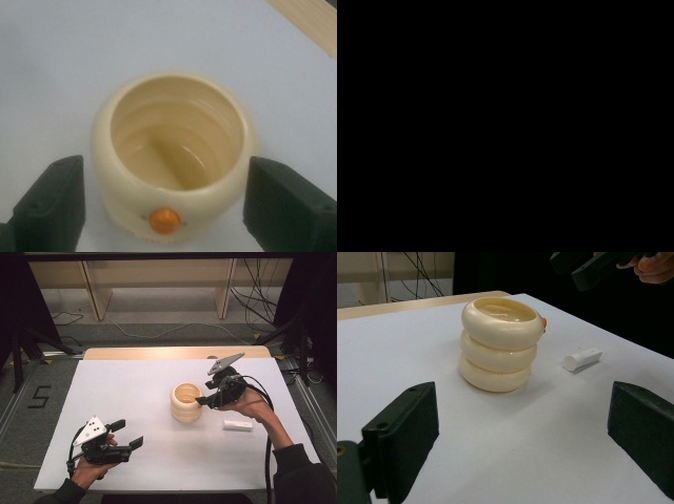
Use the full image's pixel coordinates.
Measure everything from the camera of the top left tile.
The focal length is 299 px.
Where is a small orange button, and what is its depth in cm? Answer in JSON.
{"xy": [163, 219], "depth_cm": 16.1}
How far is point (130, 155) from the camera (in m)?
0.278
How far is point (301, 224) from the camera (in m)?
0.072
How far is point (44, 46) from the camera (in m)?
0.337
